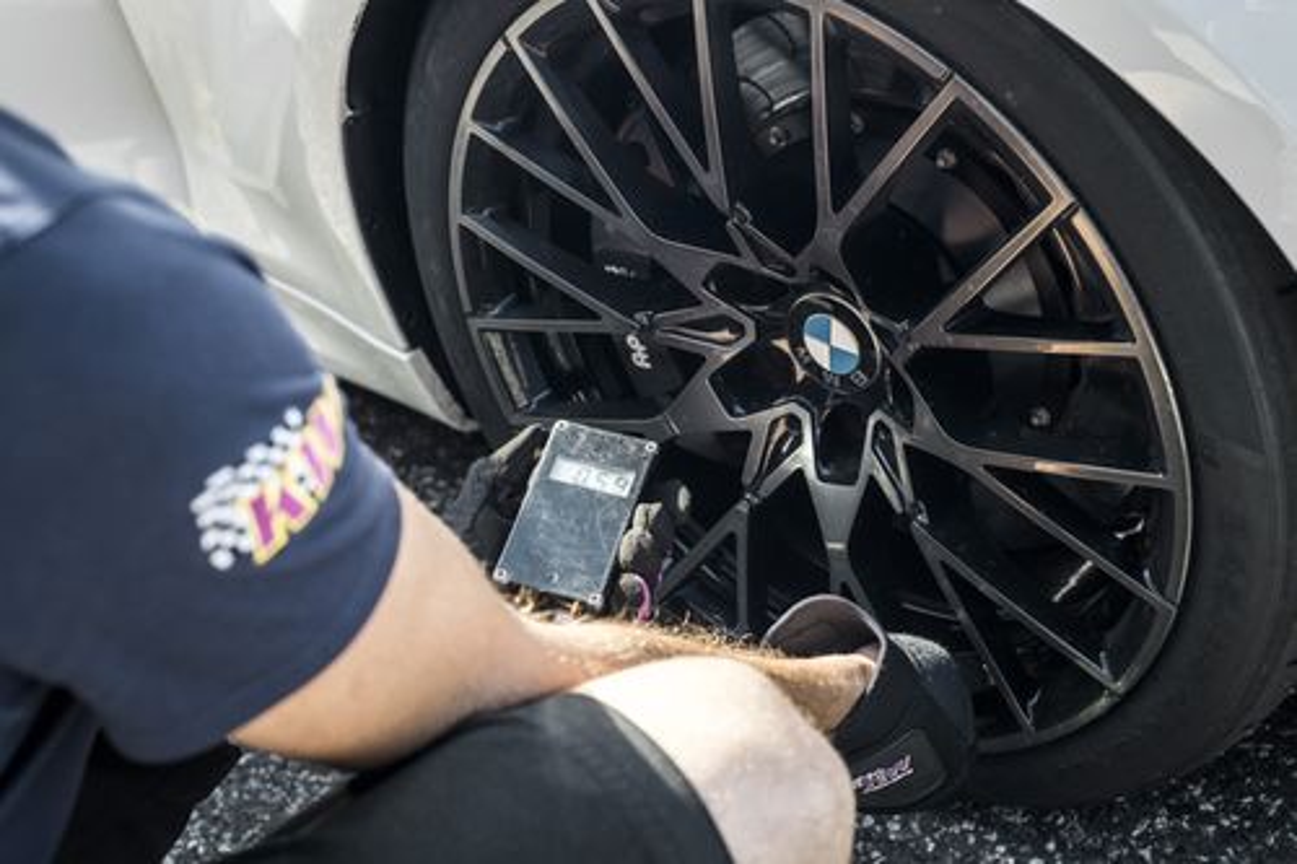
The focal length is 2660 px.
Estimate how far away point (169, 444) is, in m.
1.216
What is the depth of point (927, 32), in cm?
154.6
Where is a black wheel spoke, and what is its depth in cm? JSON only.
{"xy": [1015, 600], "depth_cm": 170.2}
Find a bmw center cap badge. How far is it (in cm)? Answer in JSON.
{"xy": [833, 343], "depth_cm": 170.2}
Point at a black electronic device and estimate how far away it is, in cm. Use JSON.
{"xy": [577, 512], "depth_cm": 180.9}
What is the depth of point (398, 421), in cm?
223.5
